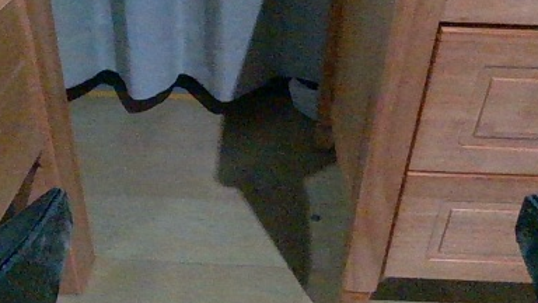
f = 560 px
Which way is the nightstand at (397, 103) from the fingertips, left or right, and how far?
[1] 120mm to the right
[2] 120mm to the left
=> [1] 120mm to the right
If the hand keeps moving straight where it points, how far until the fingertips are level with the nightstand at (397, 103)?
[1] 182mm
[2] 320mm
[3] 560mm
=> [2] 320mm
